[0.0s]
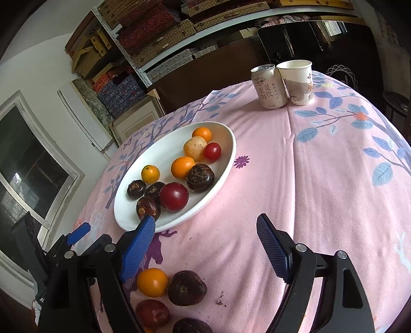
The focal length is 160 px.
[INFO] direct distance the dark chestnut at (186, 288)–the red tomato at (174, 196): 11.5 cm
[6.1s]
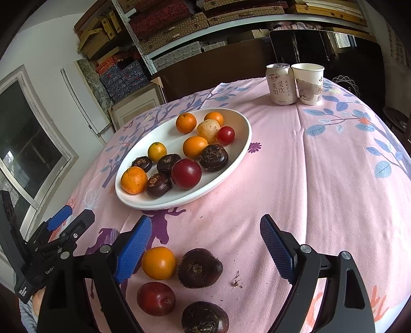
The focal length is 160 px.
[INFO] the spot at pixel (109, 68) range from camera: 105.7 cm
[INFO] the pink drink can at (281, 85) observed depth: 26.4 cm
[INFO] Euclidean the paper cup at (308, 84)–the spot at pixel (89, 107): 164.2 cm
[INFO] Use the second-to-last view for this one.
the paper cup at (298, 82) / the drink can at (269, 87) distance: 6.2 cm
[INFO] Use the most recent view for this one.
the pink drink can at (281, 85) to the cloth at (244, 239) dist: 30.2 cm
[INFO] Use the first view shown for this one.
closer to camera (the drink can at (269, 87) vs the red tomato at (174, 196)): the red tomato
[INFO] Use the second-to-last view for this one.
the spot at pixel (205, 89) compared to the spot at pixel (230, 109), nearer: the spot at pixel (230, 109)
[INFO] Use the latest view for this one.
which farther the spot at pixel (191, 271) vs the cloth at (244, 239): the cloth at (244, 239)
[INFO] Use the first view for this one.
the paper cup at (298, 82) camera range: 21.7 cm
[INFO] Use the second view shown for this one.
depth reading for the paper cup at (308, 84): 22.6 cm
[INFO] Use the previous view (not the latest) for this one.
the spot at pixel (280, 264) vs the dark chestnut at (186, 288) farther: the dark chestnut at (186, 288)
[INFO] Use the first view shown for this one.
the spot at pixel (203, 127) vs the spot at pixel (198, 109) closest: the spot at pixel (203, 127)
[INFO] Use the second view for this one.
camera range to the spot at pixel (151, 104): 115.0 cm
